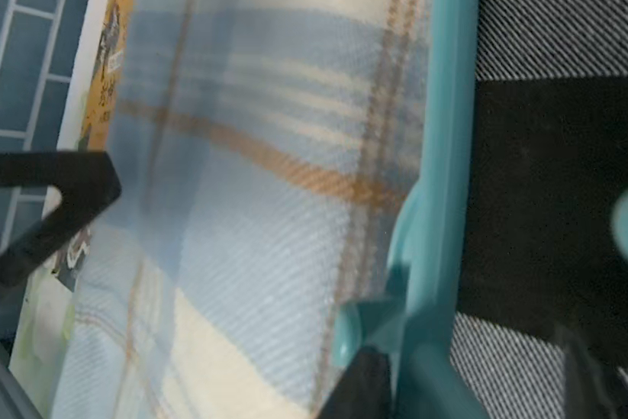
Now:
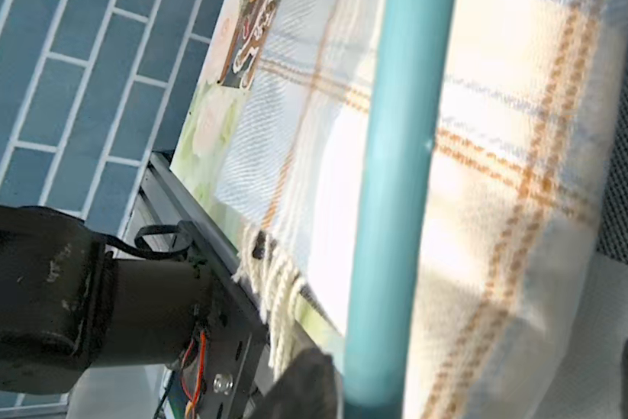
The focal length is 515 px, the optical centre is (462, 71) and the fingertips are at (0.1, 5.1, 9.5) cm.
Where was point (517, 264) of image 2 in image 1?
out of view
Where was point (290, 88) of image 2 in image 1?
[109, 343]
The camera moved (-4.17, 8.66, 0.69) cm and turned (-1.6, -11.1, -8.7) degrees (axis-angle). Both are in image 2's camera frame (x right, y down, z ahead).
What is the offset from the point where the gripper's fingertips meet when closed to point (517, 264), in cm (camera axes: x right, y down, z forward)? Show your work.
Match in image 1: out of view, so can't triangulate
Depth: about 12.9 cm
Right of the camera: about 1.4 cm
Down from the camera: about 4.5 cm
Offset = (right, down, depth) - fingertips = (1.4, 4.5, 12.9) - (0.1, 5.1, 9.5) = (1.3, -0.6, 3.4) cm
Between the fingers? no
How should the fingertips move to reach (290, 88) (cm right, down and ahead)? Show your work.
Match in image 1: (109, 343)
Lens distortion: small, but non-square pixels can throw off triangulation
Depth: about 25.7 cm
Right of the camera = (x - centre x) * depth / focal length = (290 - 462) * 25.7 / 515 = -8.6 cm
Down from the camera = (y - centre y) * depth / focal length = (88 - 71) * 25.7 / 515 = 0.8 cm
Offset = (right, down, depth) - fingertips = (-8.6, 0.8, 25.7) - (0.1, 5.1, 9.5) = (-8.7, -4.3, 16.2) cm
Between the fingers? no
